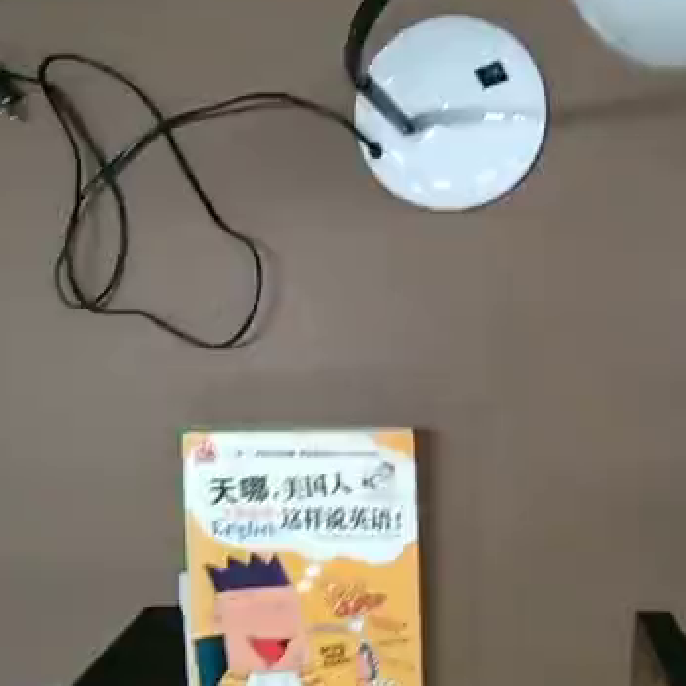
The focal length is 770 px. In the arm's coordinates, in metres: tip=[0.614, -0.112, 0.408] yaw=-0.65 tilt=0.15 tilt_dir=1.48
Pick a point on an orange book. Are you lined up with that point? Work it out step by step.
Orange book: pixel (297, 582)
Spot straight below the gripper: (495, 440)
Offset right in the image: about -0.146 m
Offset up in the image: about -0.105 m
Image right, in the arm's axes = (cos(yaw), sin(yaw)) = (cos(-0.65), sin(-0.65)) = (0.796, -0.605)
Image up, in the arm's axes = (-sin(yaw), cos(yaw)) = (0.605, 0.796)
Move = offset right * image right + offset up * image up = -0.146 * (0.796, -0.605) + (-0.105) * (0.605, 0.796) = (-0.180, 0.005) m
New position = tip + move = (0.614, -0.112) + (-0.180, 0.005) = (0.434, -0.107) m
Length of the move = sqrt((-0.180)^2 + 0.005^2) = 0.180 m
Lined up (within 0.02 m)? 0.180 >= 0.02, so no
